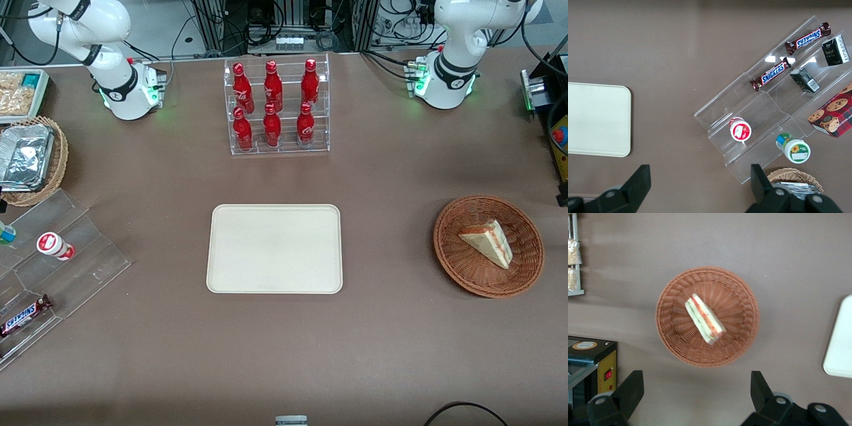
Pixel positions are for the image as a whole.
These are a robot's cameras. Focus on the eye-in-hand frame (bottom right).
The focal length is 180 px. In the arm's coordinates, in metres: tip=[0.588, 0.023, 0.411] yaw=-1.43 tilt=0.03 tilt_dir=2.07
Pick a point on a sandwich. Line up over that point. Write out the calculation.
Sandwich: pixel (704, 319)
Going straight down, the gripper lands at: (710, 313)
Gap right in the picture ≈ -0.013 m
Gap up in the picture ≈ -0.016 m
Picture right, in the arm's axes = (cos(yaw), sin(yaw)) = (cos(-1.43), sin(-1.43)) = (0.140, -0.990)
Picture up, in the arm's axes = (-sin(yaw), cos(yaw)) = (0.990, 0.140)
Move = gap right * picture right + gap up * picture up = -0.013 * (0.140, -0.990) + (-0.016) * (0.990, 0.140) = (-0.018, 0.011) m
Target = tip + move = (0.588, 0.023) + (-0.018, 0.011) = (0.570, 0.034) m
Length of the move = sqrt((-0.018)^2 + 0.011^2) = 0.021 m
Lined up to begin with (within 0.02 m)? 0.021 >= 0.02, so no
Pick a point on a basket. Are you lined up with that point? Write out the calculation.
Basket: pixel (673, 341)
Going straight down, the gripper lands at: (710, 313)
Gap right in the picture ≈ -0.114 m
Gap up in the picture ≈ -0.096 m
Picture right, in the arm's axes = (cos(yaw), sin(yaw)) = (cos(-1.43), sin(-1.43)) = (0.140, -0.990)
Picture up, in the arm's axes = (-sin(yaw), cos(yaw)) = (0.990, 0.140)
Move = gap right * picture right + gap up * picture up = -0.114 * (0.140, -0.990) + (-0.096) * (0.990, 0.140) = (-0.111, 0.099) m
Target = tip + move = (0.588, 0.023) + (-0.111, 0.099) = (0.477, 0.122) m
Length of the move = sqrt((-0.111)^2 + 0.099^2) = 0.149 m
Lined up (within 0.02 m)? 0.149 >= 0.02, so no
